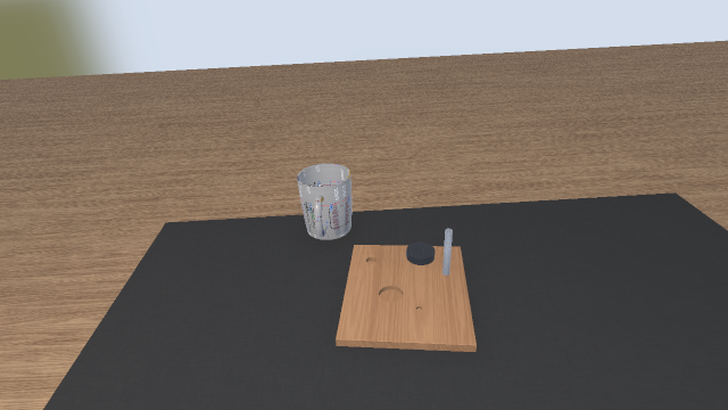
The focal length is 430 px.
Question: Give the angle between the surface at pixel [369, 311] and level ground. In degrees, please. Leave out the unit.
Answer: 0

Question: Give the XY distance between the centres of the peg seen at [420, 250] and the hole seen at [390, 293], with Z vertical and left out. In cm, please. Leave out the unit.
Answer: 8

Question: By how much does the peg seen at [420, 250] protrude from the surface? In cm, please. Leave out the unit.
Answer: 1

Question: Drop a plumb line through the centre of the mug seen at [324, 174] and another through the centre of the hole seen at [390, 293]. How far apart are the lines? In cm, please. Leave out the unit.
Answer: 18

